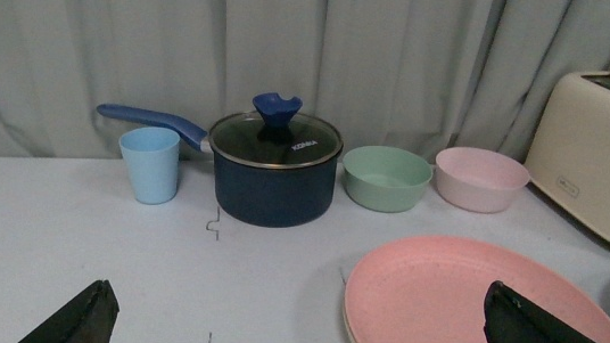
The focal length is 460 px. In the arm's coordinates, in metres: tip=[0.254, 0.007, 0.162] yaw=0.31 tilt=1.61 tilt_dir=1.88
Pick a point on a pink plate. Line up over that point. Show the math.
Pink plate: pixel (417, 290)
Where the gripper would land: below the picture
Gap right in the picture ≈ 0.170 m
Gap up in the picture ≈ 0.274 m
Picture right, in the arm's axes = (cos(yaw), sin(yaw)) = (cos(0.31), sin(0.31)) = (0.952, 0.305)
Picture up, in the arm's axes = (-sin(yaw), cos(yaw)) = (-0.305, 0.952)
Move = gap right * picture right + gap up * picture up = 0.170 * (0.952, 0.305) + 0.274 * (-0.305, 0.952) = (0.078, 0.313) m
Target = tip + move = (0.254, 0.007) + (0.078, 0.313) = (0.332, 0.320) m
Distance to move = sqrt(0.078^2 + 0.313^2) = 0.323 m
Lined up before moving (within 0.02 m)? 0.323 >= 0.02, so no
